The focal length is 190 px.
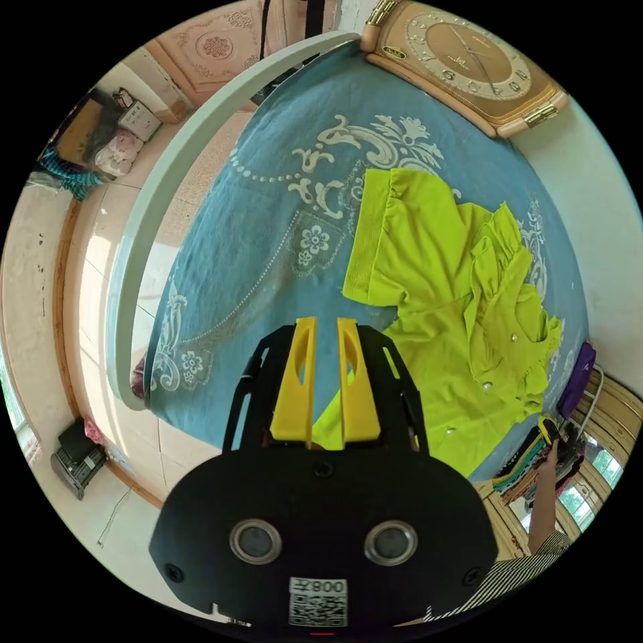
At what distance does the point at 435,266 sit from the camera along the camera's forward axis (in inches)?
10.00

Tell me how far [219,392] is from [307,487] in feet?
0.978

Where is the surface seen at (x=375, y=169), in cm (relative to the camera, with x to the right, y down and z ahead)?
(7.5, -23.5, 21.8)

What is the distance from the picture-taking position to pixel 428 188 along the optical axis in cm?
21.7

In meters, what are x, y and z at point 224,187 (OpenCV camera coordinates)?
(-0.148, -0.203, 0.207)

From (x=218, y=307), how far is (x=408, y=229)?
0.977 feet

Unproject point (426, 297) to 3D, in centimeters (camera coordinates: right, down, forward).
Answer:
(15.9, -4.5, 26.8)

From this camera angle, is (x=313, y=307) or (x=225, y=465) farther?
(x=313, y=307)

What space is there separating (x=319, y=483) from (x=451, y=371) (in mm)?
355

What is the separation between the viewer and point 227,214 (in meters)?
0.218

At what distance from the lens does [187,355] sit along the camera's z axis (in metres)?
0.256

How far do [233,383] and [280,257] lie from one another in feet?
0.683

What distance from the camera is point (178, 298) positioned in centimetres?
23.7

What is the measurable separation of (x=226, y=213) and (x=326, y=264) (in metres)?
0.165

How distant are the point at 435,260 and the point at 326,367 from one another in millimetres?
239

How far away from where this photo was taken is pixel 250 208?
8.61 inches

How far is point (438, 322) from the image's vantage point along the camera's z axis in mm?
283

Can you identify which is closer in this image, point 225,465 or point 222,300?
point 225,465

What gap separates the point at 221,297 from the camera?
245 mm

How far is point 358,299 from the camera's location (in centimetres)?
26.6
